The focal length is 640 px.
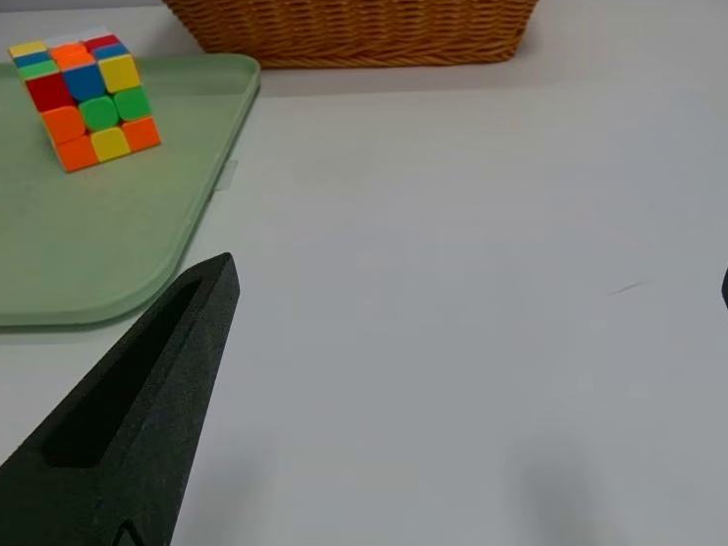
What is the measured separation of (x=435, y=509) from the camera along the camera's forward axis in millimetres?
194

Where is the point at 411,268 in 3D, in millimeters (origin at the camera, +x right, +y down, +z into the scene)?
(22, -2, 285)

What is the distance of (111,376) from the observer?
0.089 metres

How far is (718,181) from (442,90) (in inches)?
7.17

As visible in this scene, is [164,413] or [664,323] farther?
[664,323]

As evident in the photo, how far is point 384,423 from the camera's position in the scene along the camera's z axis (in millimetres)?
222

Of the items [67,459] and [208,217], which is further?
[208,217]

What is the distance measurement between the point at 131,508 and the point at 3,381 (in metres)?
0.211

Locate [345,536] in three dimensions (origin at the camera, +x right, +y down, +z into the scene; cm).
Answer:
(-0.5, 8.0, 19.1)

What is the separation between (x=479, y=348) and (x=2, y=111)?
364 millimetres

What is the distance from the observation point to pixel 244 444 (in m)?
0.221

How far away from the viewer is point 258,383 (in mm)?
242

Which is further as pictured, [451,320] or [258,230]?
[258,230]

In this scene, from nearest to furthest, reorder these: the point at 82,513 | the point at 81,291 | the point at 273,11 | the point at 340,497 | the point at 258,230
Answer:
the point at 82,513 → the point at 340,497 → the point at 81,291 → the point at 258,230 → the point at 273,11

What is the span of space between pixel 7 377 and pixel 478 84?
315 millimetres

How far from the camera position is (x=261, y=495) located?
20.5 cm

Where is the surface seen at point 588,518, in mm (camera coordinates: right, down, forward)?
(69, 75, 186)

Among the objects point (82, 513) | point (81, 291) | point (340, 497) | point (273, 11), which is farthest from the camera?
point (273, 11)

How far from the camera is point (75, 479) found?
7.3cm

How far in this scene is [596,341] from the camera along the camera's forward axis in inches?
9.47

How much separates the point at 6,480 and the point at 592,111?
37.9cm

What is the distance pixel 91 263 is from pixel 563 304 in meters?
0.214

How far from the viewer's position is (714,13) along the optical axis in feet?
1.635
